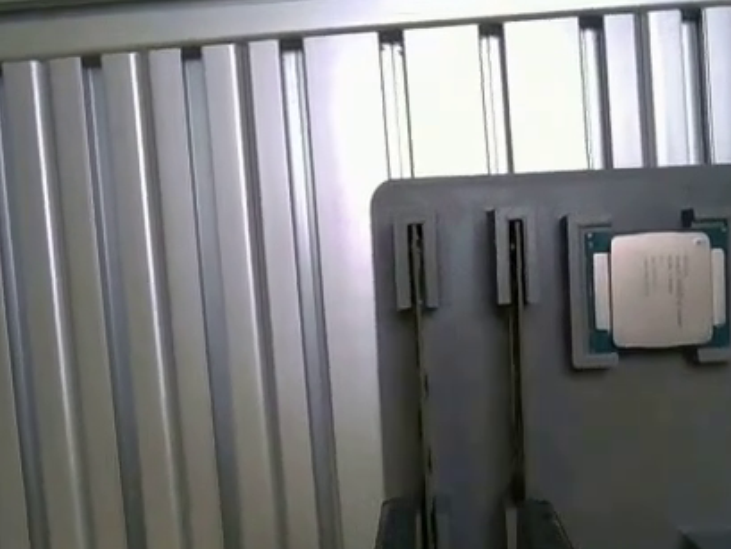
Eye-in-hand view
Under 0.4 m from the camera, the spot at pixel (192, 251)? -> yes
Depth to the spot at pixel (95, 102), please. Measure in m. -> 0.294
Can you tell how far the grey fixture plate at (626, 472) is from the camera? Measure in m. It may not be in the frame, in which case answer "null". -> 0.265
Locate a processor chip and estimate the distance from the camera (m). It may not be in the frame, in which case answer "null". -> (662, 290), 0.253 m
